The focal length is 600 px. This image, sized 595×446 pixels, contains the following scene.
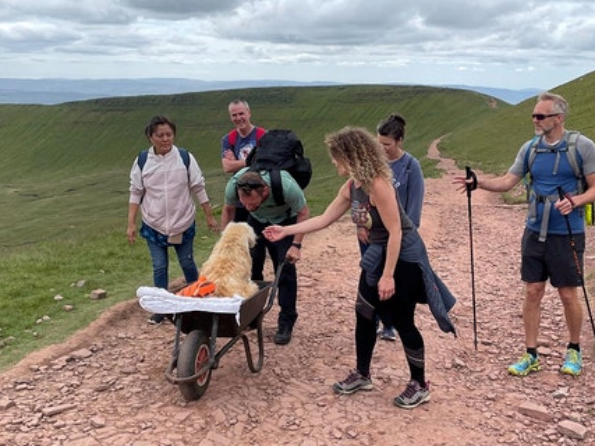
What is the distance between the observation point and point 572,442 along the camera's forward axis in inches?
210

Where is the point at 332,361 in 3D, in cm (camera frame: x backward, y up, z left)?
(-710, -163, -41)

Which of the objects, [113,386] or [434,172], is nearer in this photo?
[113,386]

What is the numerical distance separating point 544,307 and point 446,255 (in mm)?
3560

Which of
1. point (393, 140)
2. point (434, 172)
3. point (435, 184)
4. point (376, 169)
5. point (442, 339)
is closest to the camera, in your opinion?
point (376, 169)

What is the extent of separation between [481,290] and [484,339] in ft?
7.50

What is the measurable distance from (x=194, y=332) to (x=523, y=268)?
3566mm

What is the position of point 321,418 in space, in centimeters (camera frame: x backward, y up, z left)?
(-576, -187, -23)

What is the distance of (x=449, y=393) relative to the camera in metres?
6.27

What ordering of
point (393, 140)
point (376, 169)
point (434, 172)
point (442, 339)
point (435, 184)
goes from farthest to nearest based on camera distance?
1. point (434, 172)
2. point (435, 184)
3. point (442, 339)
4. point (393, 140)
5. point (376, 169)

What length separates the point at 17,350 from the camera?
25.3ft

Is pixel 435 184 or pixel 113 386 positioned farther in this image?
pixel 435 184

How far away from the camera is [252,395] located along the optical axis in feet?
20.5

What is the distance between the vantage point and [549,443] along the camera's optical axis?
5342 millimetres

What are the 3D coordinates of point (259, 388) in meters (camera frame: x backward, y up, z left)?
(-6.40, -1.75, 0.40)

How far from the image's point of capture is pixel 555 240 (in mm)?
6230

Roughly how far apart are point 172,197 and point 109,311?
2146 millimetres

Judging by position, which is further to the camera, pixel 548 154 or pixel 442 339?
pixel 442 339

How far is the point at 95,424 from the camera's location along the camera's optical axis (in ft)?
18.8

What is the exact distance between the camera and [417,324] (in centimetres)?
826

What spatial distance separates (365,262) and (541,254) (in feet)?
6.86

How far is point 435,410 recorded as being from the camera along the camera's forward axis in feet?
19.3

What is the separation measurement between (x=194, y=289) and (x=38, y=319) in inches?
158
